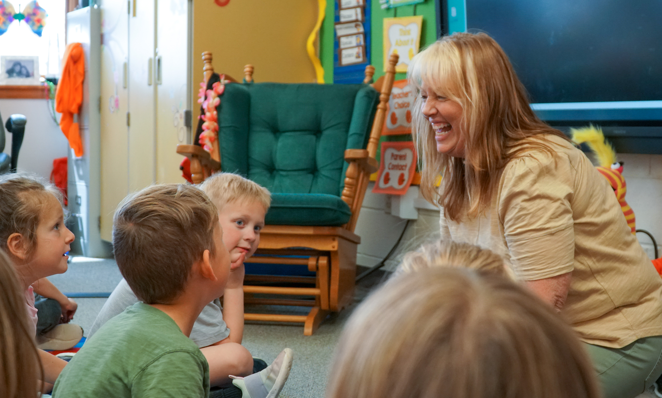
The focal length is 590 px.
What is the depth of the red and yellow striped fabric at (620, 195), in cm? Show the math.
Endpoints: (598, 166), (635, 232)
Actual size ≈ 23.1 cm
Size in pixels = √((635 - 598)² + (232 - 166)²) = 76 px
Distance = focal length · actual size / size in pixels = 590 · 23.1 / 76 = 179.3 cm
